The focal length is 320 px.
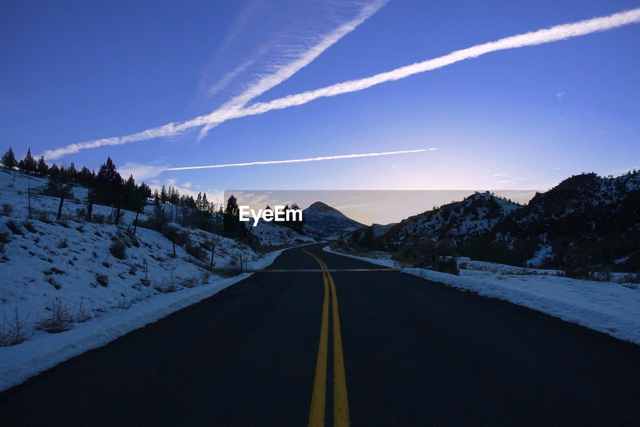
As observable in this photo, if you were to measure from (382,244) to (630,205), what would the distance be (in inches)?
1147

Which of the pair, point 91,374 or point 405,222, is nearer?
point 91,374

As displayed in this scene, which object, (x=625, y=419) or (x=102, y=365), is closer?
(x=625, y=419)

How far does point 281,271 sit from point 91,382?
1515cm

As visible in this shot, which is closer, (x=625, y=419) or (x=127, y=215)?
(x=625, y=419)

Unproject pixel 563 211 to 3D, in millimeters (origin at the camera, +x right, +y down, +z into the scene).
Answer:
(24968, -205, 33344)

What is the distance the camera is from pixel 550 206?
120ft

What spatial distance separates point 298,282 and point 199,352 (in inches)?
342

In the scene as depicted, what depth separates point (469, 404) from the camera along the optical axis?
3092mm

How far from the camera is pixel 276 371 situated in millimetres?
4004

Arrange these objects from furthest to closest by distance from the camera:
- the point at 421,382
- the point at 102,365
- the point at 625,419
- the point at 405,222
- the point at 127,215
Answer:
the point at 405,222
the point at 127,215
the point at 102,365
the point at 421,382
the point at 625,419

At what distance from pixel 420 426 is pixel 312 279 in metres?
11.8

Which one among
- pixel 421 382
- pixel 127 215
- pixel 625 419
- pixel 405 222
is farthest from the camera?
pixel 405 222

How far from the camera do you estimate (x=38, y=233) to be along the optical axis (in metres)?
10.2

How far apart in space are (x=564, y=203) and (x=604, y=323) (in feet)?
118

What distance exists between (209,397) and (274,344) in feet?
5.99

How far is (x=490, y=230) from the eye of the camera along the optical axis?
43.2 m

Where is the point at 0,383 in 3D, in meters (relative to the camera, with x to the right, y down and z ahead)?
(-3.63, 1.93, 3.70)

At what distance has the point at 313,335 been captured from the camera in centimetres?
558

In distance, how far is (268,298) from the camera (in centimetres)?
965

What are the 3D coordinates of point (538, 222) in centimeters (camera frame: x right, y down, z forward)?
(2331, 96, 3469)

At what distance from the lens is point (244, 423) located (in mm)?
2834

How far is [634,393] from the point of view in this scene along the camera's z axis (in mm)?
3273
